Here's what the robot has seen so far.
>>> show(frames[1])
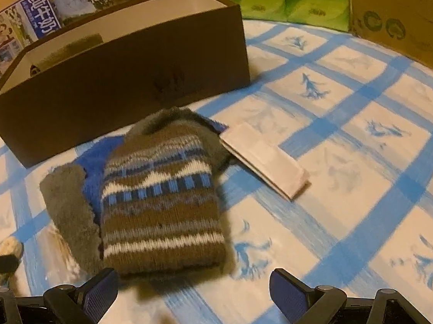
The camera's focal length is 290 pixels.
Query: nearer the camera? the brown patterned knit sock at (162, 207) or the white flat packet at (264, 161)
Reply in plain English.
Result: From the camera's viewpoint, the closer of the brown patterned knit sock at (162, 207) and the white flat packet at (264, 161) is the brown patterned knit sock.
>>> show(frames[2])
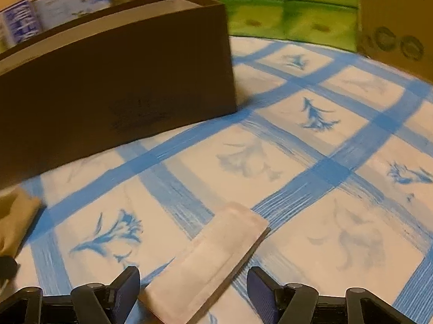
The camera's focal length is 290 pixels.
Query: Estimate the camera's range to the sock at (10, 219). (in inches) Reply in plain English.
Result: In camera coordinates, the sock at (10, 219) has a depth of 8.5 inches.
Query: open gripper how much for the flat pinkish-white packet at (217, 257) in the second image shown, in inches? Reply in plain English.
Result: The flat pinkish-white packet at (217, 257) in the second image shown has a width of 1.2 inches.
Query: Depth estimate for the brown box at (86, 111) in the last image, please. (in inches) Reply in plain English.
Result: Looking through the camera, the brown box at (86, 111) in the last image is about 9.8 inches away.
